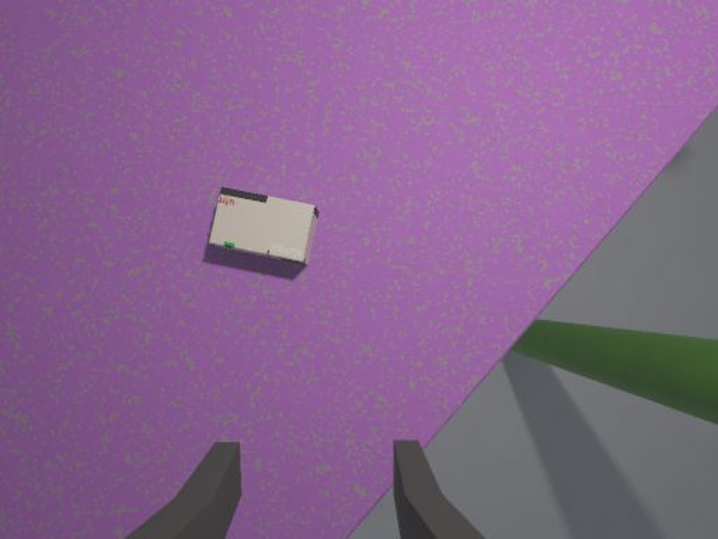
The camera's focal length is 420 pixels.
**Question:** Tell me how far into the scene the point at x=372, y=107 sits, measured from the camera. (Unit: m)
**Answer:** About 0.305 meters

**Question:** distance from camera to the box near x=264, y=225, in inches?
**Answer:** About 10.9 inches

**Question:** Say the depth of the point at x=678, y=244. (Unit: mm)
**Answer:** About 1173 millimeters

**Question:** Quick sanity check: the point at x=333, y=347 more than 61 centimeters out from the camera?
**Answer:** No

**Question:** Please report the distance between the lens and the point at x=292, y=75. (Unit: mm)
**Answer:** About 308 millimeters

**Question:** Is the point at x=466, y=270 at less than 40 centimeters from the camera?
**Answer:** Yes

